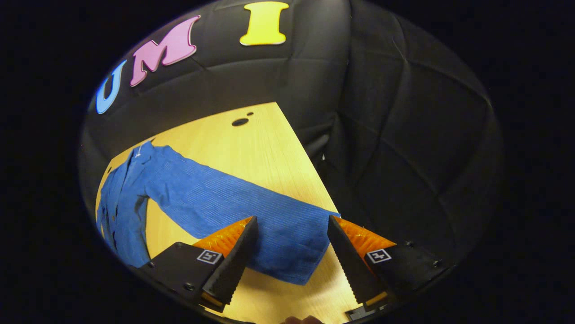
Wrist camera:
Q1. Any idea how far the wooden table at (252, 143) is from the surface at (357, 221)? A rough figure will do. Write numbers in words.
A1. Sixty-seven centimetres.

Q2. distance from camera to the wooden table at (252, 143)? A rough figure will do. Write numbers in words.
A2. Thirty-two centimetres.

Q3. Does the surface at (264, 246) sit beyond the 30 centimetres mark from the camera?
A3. No.

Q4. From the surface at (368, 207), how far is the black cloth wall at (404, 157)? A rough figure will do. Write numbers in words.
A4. Thirty-two centimetres.

